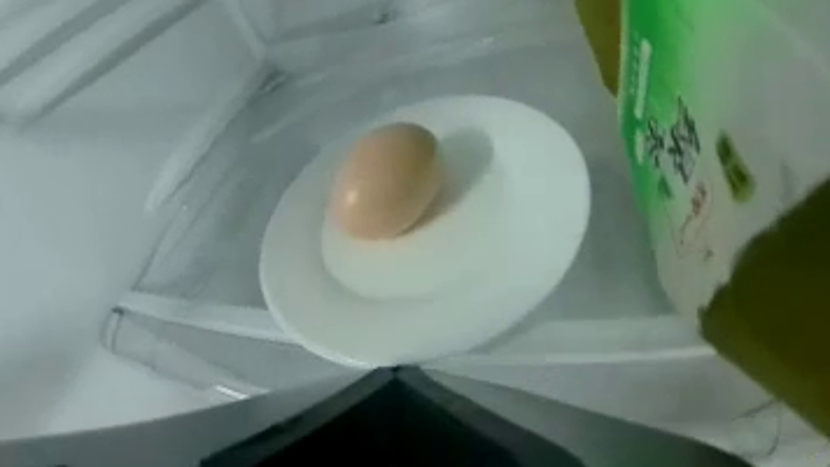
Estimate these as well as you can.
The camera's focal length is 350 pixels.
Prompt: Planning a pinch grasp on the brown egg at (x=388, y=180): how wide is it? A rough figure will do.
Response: 4 cm

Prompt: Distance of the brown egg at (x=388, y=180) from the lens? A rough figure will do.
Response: 14 cm

